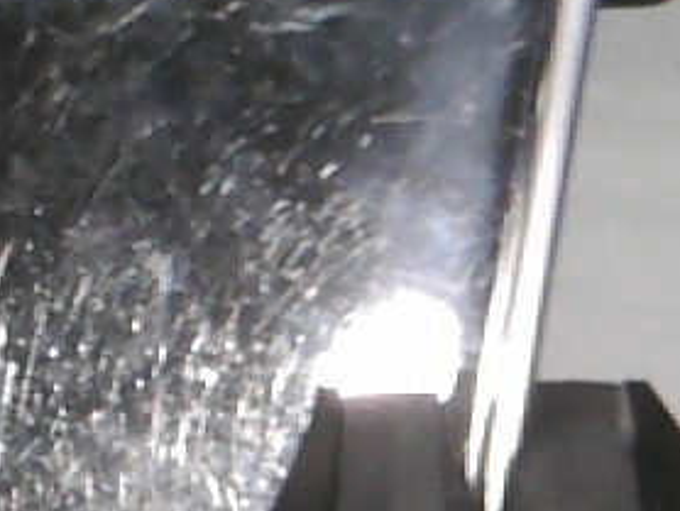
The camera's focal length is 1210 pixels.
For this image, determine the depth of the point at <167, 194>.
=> 17.7 centimetres or so.
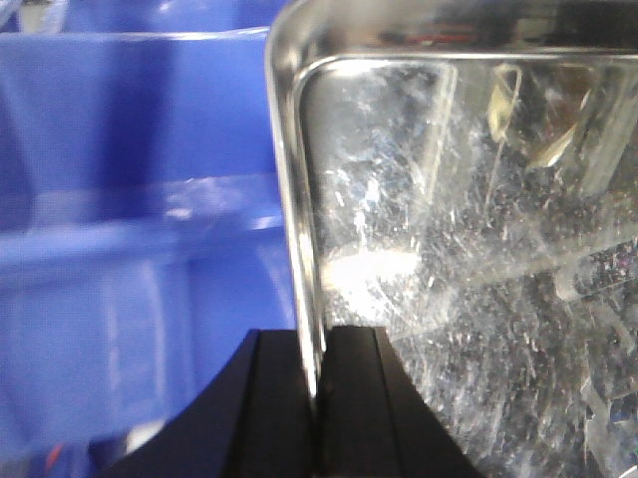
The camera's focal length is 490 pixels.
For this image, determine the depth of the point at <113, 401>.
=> 30.3 centimetres or so.
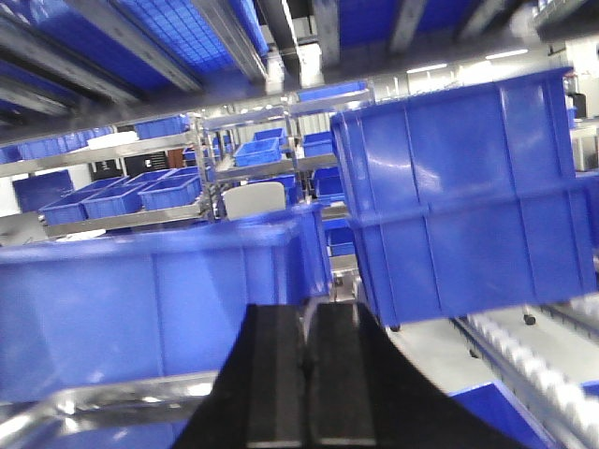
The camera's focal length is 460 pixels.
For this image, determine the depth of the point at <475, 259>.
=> 67.0 centimetres or so.
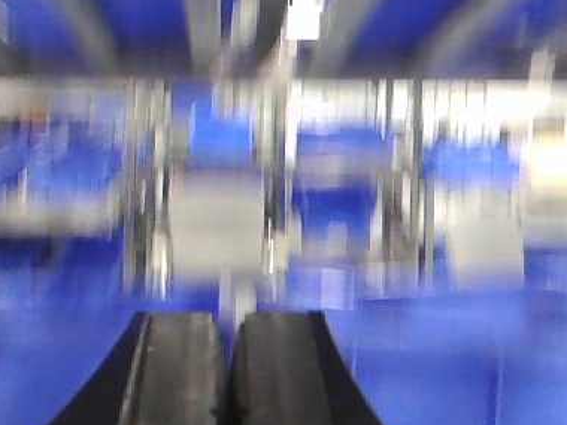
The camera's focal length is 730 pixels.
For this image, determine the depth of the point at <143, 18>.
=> 86.4 centimetres or so.
